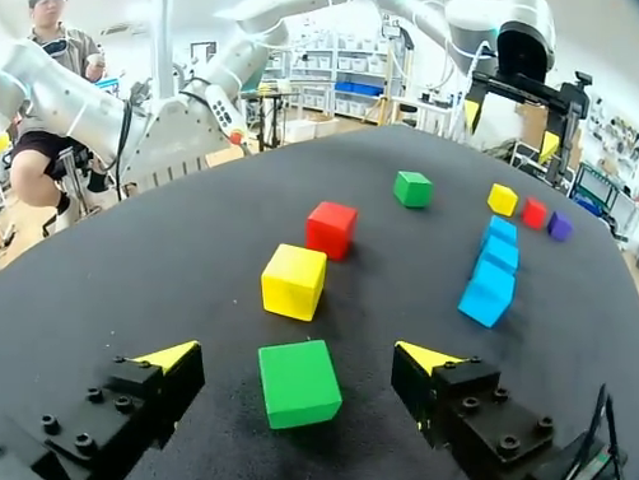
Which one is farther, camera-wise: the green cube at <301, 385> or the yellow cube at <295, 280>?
the yellow cube
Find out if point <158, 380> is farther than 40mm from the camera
yes
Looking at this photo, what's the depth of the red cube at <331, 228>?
approx. 186mm
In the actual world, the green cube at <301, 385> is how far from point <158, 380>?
approx. 52mm
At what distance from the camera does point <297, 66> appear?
approx. 4837mm
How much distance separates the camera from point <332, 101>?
approx. 4484mm
